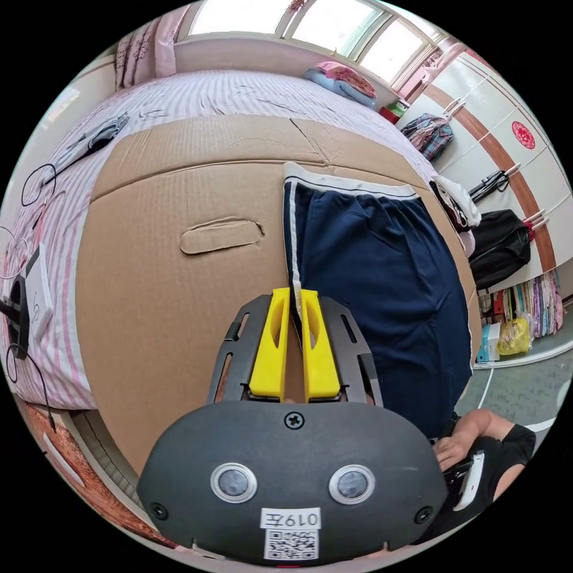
camera-nearest of the point at <388, 252> and the point at <407, 218>: the point at <388, 252>
the point at <244, 240> distance from lens: 277 millimetres
the point at <419, 257> camera depth: 422 millimetres
distance camera to the point at <410, 313>: 342 millimetres
the point at <194, 171> distance from viewpoint: 281 millimetres
